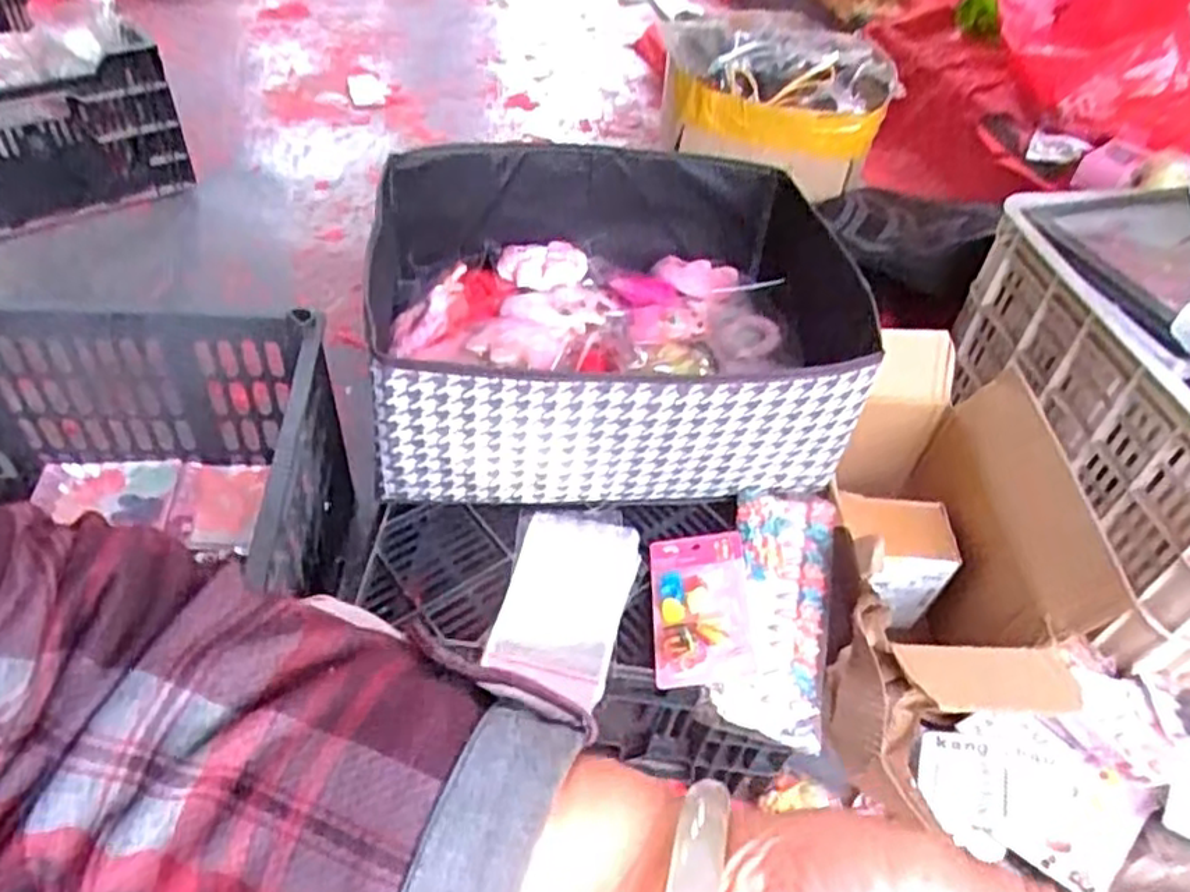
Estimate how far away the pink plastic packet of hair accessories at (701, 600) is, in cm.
68.3
